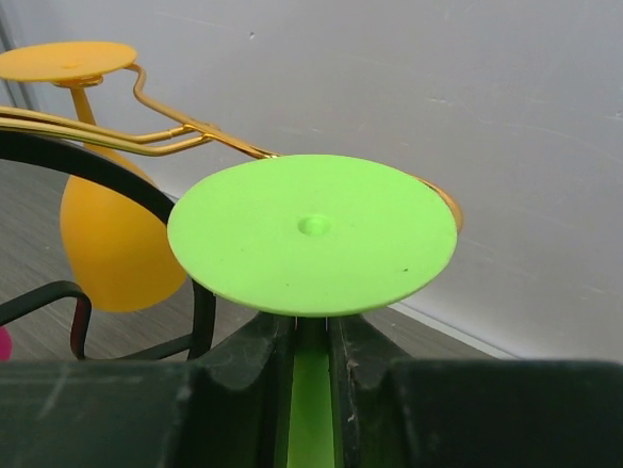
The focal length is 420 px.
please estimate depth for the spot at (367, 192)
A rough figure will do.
Estimated at 12 cm.
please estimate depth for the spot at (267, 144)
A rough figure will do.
Estimated at 47 cm.
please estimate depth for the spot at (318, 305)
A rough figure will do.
Estimated at 8 cm.
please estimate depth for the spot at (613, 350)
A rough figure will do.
Estimated at 36 cm.
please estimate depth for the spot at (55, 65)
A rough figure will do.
Estimated at 23 cm.
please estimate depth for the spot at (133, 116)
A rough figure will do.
Estimated at 59 cm.
